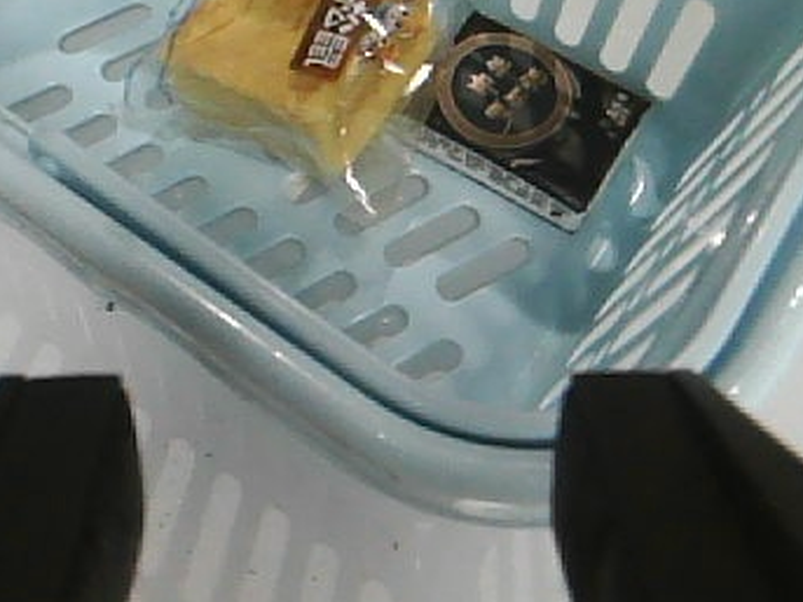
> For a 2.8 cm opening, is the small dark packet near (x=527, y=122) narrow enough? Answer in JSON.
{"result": false}
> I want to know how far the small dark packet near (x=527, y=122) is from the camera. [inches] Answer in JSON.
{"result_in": 16.0}
